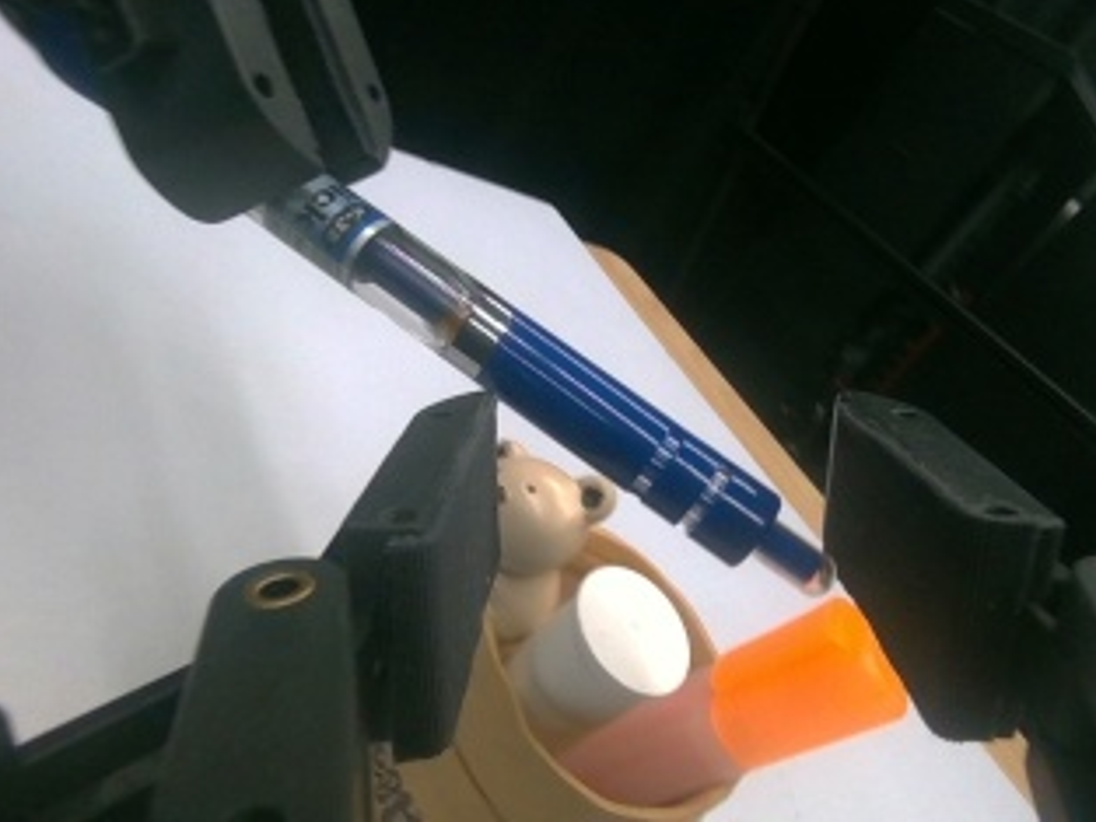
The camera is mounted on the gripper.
the orange-capped marker at pixel x=803, y=687/the blue pen at pixel x=484, y=337 farther from lens: the orange-capped marker
the blue pen at pixel x=484, y=337 grip opening: 1.1 centimeters
real length of the blue pen at pixel x=484, y=337: 9.1 centimeters
spatial distance the orange-capped marker at pixel x=803, y=687 to the blue pen at pixel x=484, y=337: 9.1 centimeters
